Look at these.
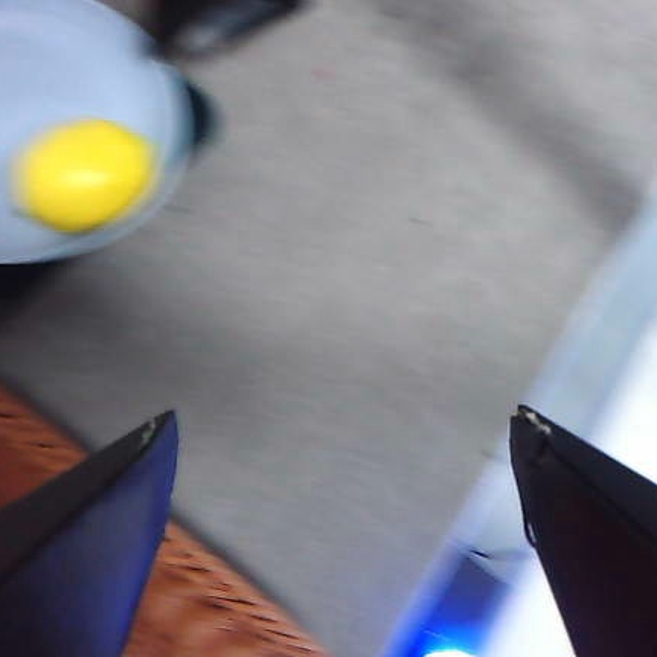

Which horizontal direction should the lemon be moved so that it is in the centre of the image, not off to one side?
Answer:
right
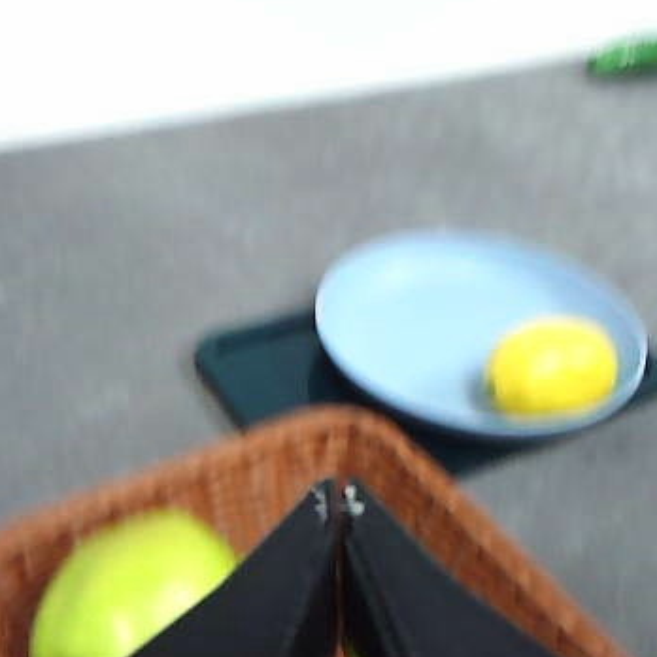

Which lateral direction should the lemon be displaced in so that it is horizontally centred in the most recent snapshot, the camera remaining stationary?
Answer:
left
